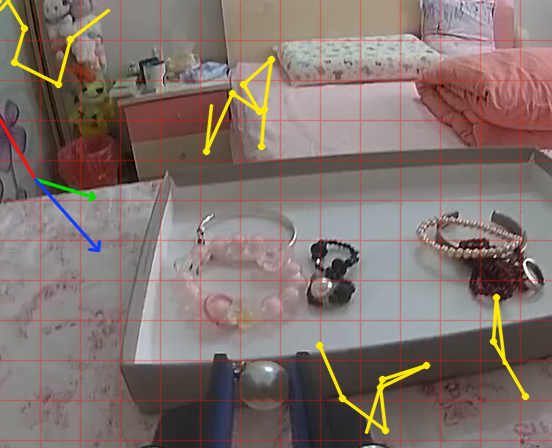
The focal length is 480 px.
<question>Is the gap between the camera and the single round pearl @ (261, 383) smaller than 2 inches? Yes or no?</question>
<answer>No.</answer>
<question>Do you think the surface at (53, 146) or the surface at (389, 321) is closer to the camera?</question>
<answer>surface at (389, 321)</answer>
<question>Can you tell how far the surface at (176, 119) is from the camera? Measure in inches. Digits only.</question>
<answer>75</answer>
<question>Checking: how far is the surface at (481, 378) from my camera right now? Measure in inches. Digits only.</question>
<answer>8</answer>
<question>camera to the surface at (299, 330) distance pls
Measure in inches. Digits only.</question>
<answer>10</answer>
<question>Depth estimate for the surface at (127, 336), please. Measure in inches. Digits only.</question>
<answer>8</answer>
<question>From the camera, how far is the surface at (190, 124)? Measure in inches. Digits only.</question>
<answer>76</answer>
